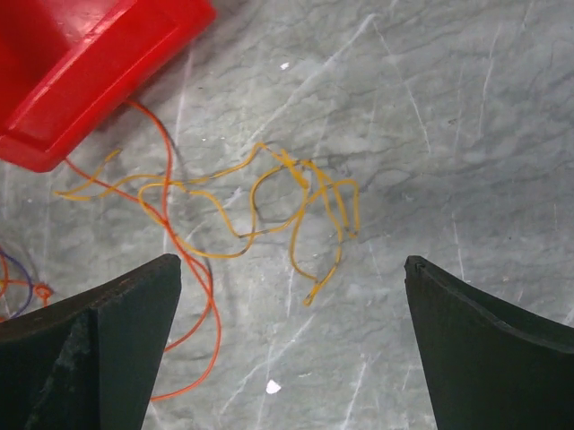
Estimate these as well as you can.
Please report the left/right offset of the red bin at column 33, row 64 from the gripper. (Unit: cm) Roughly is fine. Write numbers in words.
Fourteen centimetres to the left

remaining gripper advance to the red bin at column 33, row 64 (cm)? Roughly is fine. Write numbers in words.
Eleven centimetres

